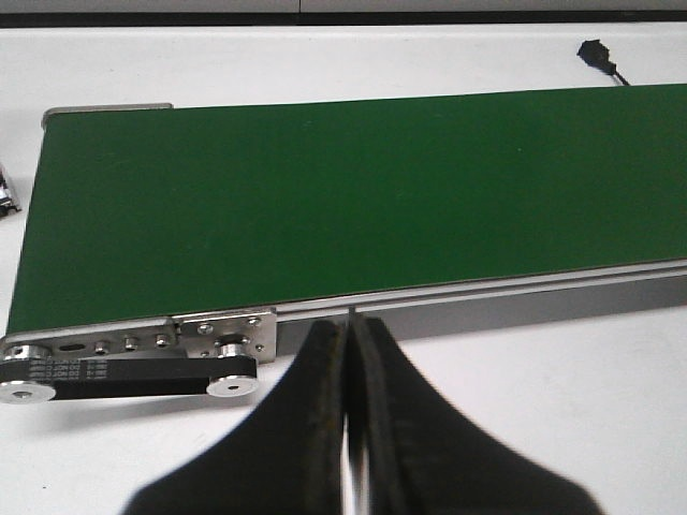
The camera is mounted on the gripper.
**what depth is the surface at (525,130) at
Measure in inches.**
Approx. 14.6 in.

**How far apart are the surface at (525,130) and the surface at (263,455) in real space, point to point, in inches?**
Approx. 13.7 in.

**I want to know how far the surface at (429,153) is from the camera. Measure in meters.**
Approx. 0.349 m.

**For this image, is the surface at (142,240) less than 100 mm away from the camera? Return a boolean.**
False

